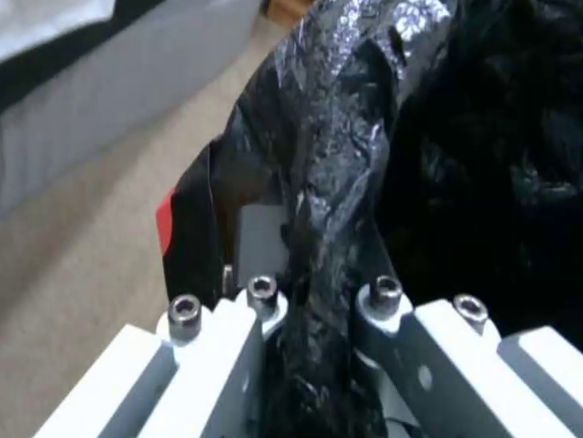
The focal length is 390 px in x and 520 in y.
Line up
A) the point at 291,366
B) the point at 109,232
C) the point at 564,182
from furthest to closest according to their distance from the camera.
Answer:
the point at 109,232
the point at 564,182
the point at 291,366

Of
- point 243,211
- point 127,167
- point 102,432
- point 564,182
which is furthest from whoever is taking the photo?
point 127,167

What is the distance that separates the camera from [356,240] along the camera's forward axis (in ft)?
0.34

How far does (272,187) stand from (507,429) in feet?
0.27

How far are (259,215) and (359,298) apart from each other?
0.04 metres

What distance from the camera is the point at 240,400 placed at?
0.08 meters

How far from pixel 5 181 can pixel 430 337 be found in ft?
1.91

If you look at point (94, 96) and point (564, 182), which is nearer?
point (564, 182)

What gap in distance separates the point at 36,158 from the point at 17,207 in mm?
66

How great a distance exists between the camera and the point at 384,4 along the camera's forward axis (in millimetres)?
116

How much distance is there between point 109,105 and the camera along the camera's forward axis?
615 millimetres

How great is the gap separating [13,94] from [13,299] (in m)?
0.21

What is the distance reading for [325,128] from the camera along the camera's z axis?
104 millimetres

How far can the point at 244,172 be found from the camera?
0.450ft

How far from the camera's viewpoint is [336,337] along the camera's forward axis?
0.312 feet

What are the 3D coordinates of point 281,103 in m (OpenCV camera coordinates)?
(-0.003, -0.028, 0.127)

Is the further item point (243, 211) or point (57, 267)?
point (57, 267)

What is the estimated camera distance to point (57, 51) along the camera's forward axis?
1.324ft

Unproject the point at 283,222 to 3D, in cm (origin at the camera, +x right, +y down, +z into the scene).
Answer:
(-0.2, 0.1, 11.5)

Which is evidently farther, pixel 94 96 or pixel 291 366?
pixel 94 96

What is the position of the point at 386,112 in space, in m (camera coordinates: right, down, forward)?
(0.026, -0.022, 0.109)

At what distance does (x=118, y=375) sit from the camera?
0.07 meters

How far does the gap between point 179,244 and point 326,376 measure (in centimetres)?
8.4
